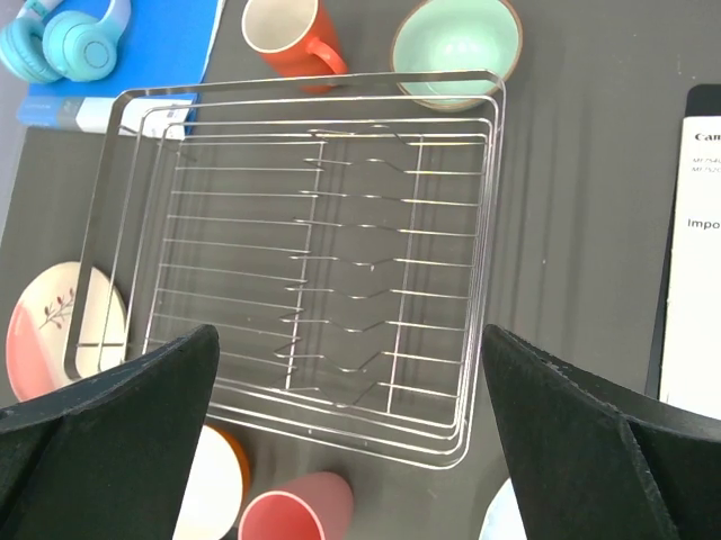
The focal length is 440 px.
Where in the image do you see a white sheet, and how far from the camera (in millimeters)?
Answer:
(694, 259), 373 mm
